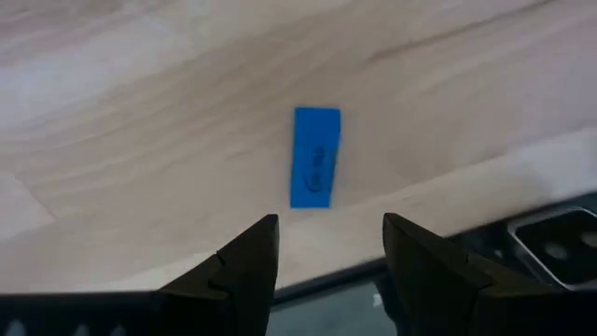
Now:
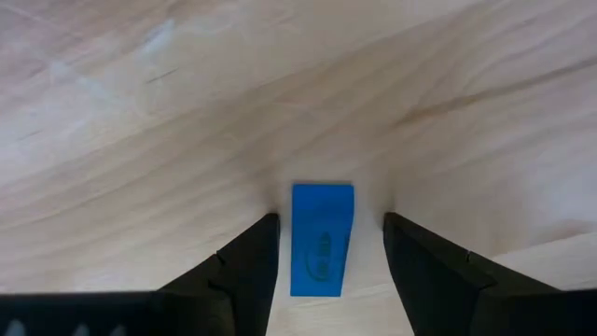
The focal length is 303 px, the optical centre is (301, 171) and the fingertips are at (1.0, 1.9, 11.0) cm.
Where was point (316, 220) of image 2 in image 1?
[312, 138]
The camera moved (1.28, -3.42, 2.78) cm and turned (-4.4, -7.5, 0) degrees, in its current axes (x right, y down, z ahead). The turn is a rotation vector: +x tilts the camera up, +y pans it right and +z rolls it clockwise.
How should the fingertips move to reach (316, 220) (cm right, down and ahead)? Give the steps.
Match in image 1: (312, 138)
Lens distortion: small
With the camera's turn undone = (312, 138) rotated by (4.4, 7.5, 0) degrees = (353, 114)
Shift in y = 114 - 220 = -106 px
Pixels from centre = 114 - 171 = -57 px
Depth = (focal length × move down - pixels from centre × move ahead) / shift = (303 × (-3.42) - (-57) × 2.78) / (-106) = (-1036.26 - (-158.46)) / (-106) = -877.8 / (-106) = 8.3 cm
Right of the camera = (x - centre x) × depth / focal length = (316 - 301) × 8.3 / 303 = 0.4 cm
Down from the camera = (y - centre y) × depth / focal length = (220 - 171) × 8.3 / 303 = 1.3 cm
Offset = (right, down, depth) - fingertips = (0.4, 1.3, 8.3) - (1.0, 1.9, 11.0) = (-0.6, -0.6, -2.7) cm
Is that point where the fingertips would close? maybe
